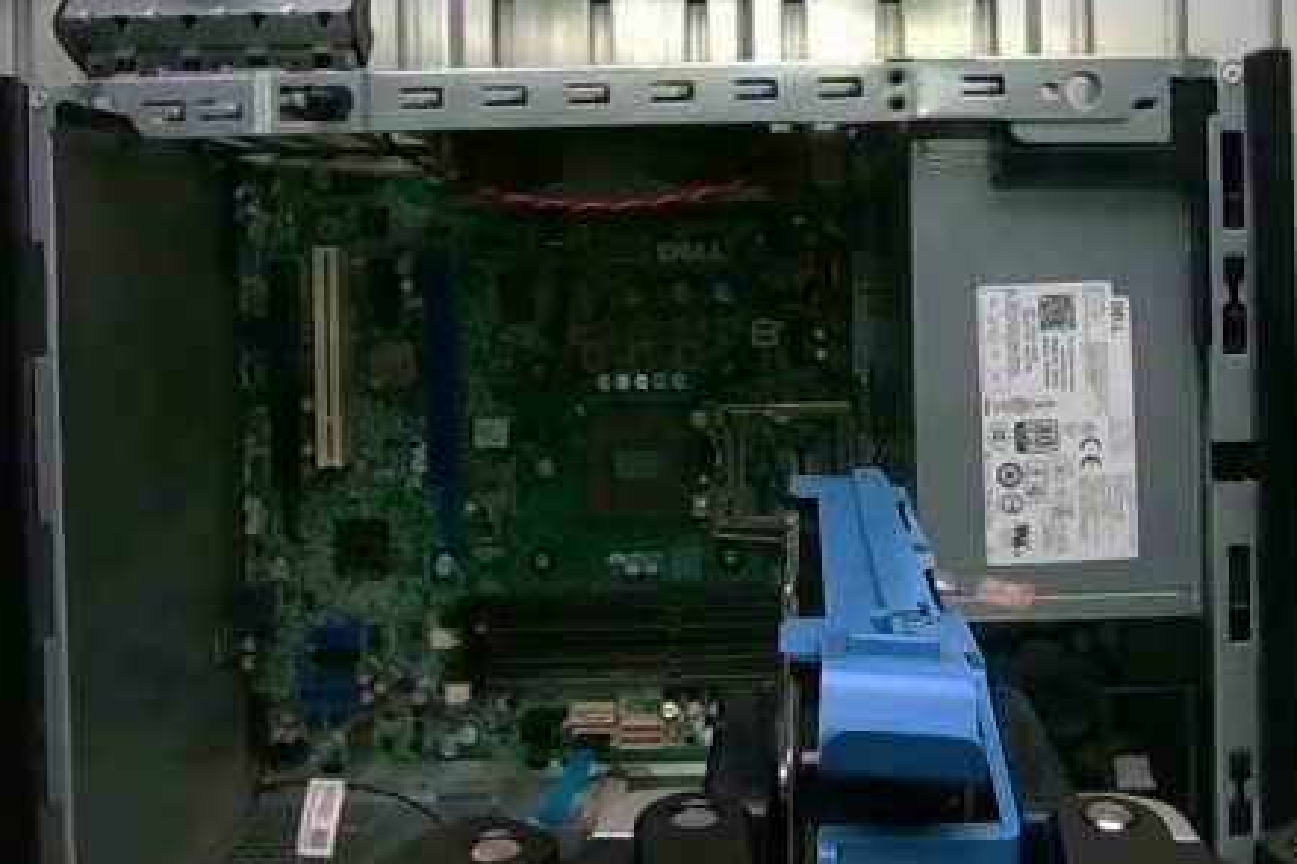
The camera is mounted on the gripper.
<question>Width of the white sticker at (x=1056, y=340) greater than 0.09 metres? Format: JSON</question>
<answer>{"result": false}</answer>
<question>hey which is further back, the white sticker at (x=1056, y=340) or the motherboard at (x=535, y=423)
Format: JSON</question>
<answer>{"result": "motherboard"}</answer>
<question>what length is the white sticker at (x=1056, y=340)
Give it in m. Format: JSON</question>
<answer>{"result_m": 0.077}</answer>
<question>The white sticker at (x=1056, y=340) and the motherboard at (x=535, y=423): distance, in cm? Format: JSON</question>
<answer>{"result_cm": 22.8}</answer>
